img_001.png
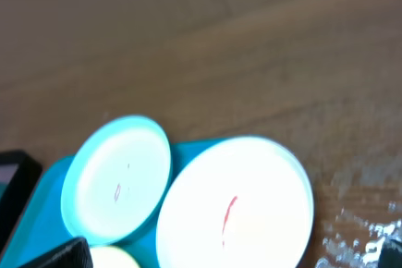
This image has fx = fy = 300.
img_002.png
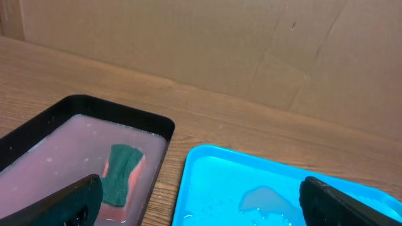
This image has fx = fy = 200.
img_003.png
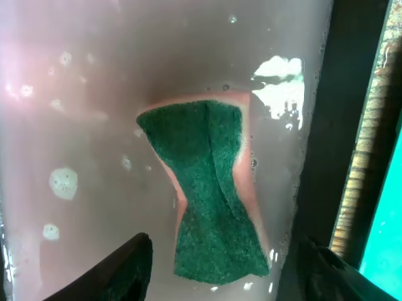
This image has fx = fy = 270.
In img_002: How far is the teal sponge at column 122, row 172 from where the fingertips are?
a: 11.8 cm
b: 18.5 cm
b
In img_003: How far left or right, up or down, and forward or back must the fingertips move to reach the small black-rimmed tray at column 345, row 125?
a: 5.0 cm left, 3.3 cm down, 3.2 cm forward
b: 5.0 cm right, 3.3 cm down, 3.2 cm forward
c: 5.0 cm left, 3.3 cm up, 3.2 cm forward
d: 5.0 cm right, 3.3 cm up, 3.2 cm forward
d
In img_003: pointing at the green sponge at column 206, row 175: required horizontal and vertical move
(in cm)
0.6 cm left, 1.3 cm up
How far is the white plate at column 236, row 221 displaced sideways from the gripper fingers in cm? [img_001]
0.2 cm right
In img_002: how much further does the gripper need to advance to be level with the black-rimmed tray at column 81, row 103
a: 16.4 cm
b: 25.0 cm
b
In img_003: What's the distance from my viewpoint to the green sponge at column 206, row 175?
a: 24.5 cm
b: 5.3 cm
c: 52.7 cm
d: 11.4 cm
d
